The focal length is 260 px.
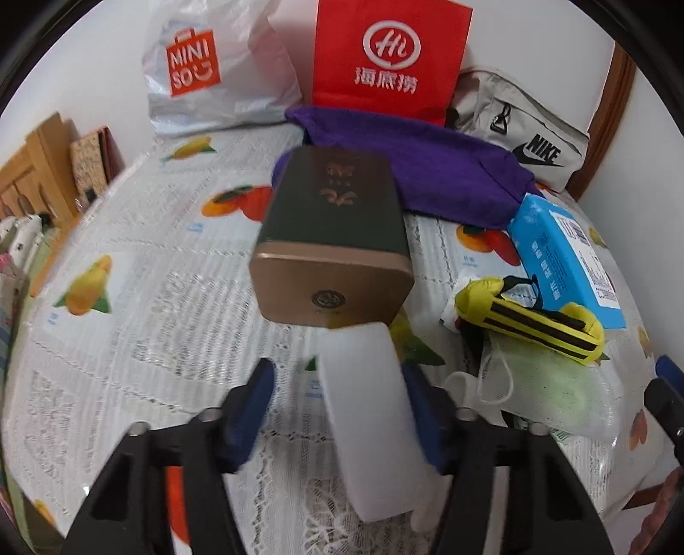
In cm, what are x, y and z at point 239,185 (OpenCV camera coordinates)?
(-10.0, -11.3, 23.7)

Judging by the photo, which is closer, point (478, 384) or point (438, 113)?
point (478, 384)

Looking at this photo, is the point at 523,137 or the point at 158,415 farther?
the point at 523,137

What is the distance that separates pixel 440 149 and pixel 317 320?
354mm

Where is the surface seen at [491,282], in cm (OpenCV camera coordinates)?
(9.2, -0.8, 13.7)

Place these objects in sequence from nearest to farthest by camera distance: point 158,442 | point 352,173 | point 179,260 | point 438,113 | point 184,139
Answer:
1. point 158,442
2. point 352,173
3. point 179,260
4. point 184,139
5. point 438,113

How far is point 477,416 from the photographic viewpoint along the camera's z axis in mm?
73

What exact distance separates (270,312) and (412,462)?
0.363 feet

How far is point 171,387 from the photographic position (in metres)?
0.127

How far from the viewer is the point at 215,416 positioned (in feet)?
0.236

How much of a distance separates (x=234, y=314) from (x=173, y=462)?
0.111 m

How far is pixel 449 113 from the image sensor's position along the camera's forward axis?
0.364 metres

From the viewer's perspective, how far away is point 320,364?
10.0 centimetres

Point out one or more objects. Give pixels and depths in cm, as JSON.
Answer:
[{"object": "white foam block", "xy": [368, 410], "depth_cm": 9.1}]

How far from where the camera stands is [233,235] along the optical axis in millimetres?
199

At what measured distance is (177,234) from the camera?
194mm

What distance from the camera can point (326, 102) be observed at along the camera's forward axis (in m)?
0.340

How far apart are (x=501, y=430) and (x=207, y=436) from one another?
0.305 feet
